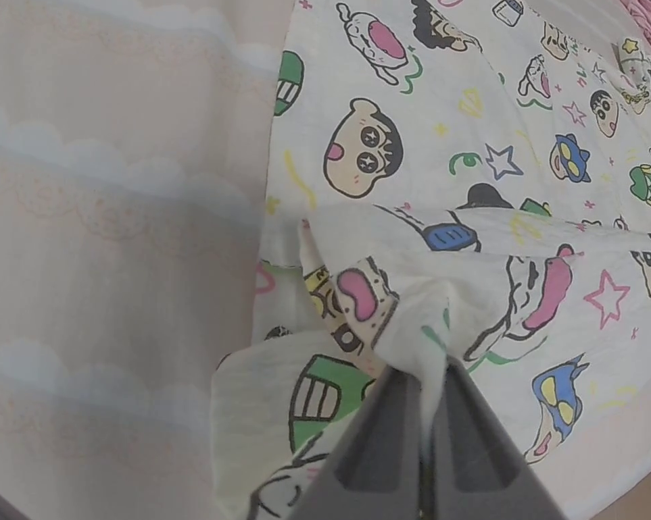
* **pixel <161, 348> z-depth (centimetres):** 12.7
* **distance from camera to pixel <634, 462> (centimetres):** 18.2
* **pixel <197, 352> depth value (centimetres):** 13.0
* **greater camera distance (pixel <152, 356>, pixel <386, 414>):** pixel <152, 356>
* **pixel <634, 462> to pixel <197, 352> straight line (centimetres):** 29.1
* **pixel <435, 109> observed depth (centimetres):** 17.6
* **dist pixel <386, 414> to pixel <161, 348> (centimetres):** 8.8
* **Distance (pixel <435, 109>, pixel <152, 356>) (centimetres):** 17.7
